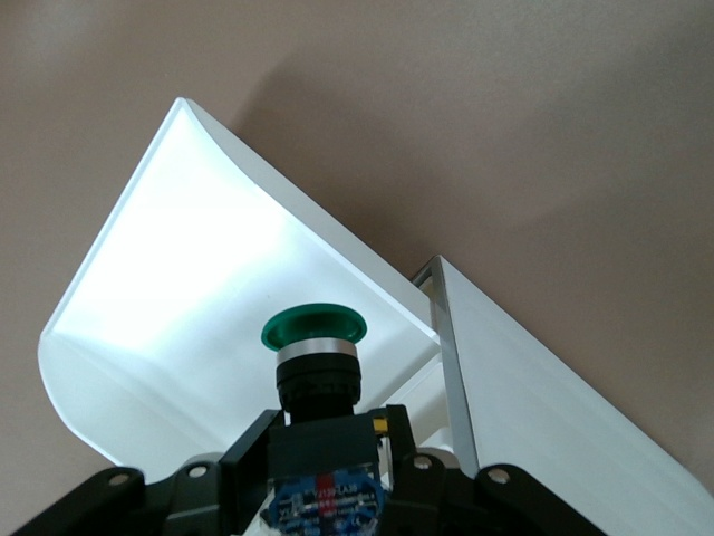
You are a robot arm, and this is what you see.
1. Tell me which of the point at 503,115 and the button at pixel 314,332 is more distant from the lens.
the point at 503,115
2. Is the distance from the camera to the point at 243,460 greater than the distance to the point at 67,202? Return a boolean.
false
3. Estimate the camera's range to the point at 202,197.
around 33.0 centimeters
4. What margin of depth does the point at 222,318 have over the point at 619,456?
around 6.7 centimeters
5. Tell me the distance from the viewpoint to the point at 662,449.
around 42.7 centimeters
6. Length of the straight line joining the button at pixel 314,332 and the point at 67,202?
around 36.3 centimeters
7. How far is it from the point at 222,318 over to the point at 503,115?
around 28.4 centimeters
